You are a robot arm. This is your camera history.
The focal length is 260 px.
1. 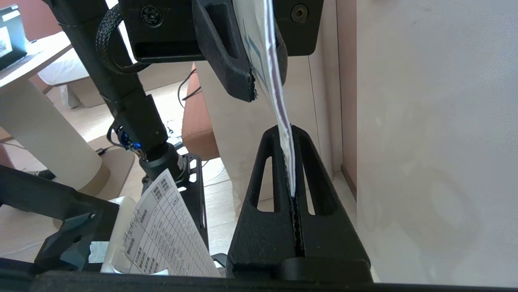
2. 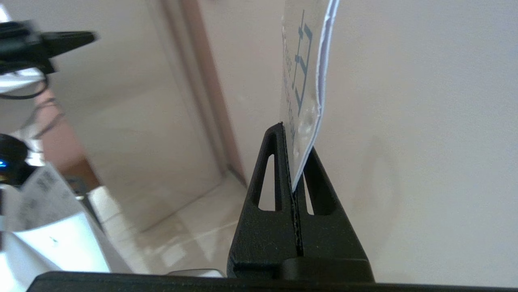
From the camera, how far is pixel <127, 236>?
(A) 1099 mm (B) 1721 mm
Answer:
(A)
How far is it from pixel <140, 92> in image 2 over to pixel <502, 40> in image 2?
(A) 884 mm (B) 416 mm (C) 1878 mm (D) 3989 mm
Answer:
(A)
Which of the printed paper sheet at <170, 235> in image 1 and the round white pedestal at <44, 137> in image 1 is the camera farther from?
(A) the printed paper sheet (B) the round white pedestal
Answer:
(B)
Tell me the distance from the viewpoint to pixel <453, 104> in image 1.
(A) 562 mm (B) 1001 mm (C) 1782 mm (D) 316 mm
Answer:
(D)
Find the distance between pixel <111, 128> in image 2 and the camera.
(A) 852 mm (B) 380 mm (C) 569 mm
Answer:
(A)
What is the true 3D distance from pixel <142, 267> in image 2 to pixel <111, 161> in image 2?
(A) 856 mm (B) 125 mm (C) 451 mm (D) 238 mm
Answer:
(C)
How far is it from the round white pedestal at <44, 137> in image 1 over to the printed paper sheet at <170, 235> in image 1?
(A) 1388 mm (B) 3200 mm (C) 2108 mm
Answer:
(A)
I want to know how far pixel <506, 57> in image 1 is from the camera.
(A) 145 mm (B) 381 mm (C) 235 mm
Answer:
(C)
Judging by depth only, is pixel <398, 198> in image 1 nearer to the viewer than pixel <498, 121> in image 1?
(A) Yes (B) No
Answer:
(B)
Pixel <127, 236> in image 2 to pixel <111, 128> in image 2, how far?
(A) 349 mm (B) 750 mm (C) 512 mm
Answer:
(C)
